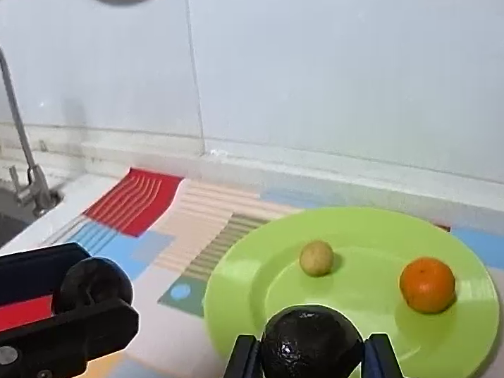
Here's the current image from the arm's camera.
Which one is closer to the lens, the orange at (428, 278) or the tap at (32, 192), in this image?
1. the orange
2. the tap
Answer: 1
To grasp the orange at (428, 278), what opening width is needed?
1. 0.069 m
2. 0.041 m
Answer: 2
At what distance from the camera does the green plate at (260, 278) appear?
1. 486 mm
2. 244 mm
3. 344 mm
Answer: 3
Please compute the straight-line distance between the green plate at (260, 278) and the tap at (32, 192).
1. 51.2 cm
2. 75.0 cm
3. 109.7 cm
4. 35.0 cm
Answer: 4
